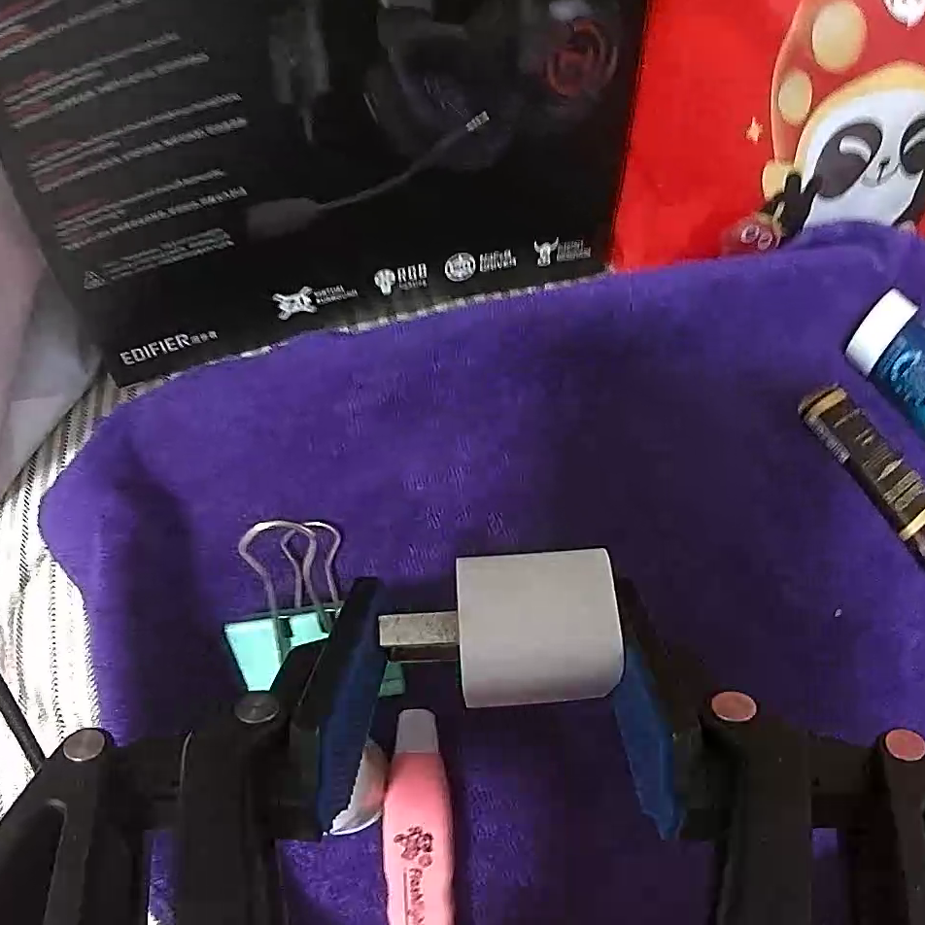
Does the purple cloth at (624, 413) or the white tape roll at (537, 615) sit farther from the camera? The purple cloth.
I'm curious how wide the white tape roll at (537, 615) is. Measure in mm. Approx. 27 millimeters.
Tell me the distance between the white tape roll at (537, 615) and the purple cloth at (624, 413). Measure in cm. Approx. 11.0 centimeters.
